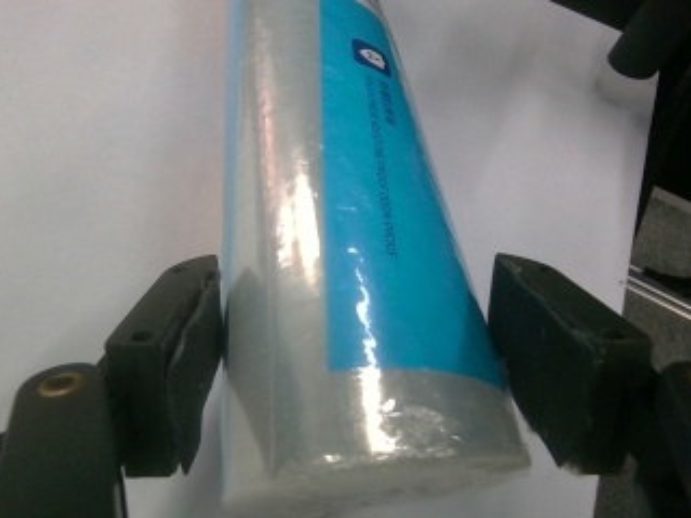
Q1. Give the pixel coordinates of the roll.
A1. (361, 216)

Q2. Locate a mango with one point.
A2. I can't find the mango in this picture.

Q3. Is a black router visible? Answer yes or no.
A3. no

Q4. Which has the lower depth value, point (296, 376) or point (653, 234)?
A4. point (296, 376)

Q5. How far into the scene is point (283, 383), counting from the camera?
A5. 70 millimeters

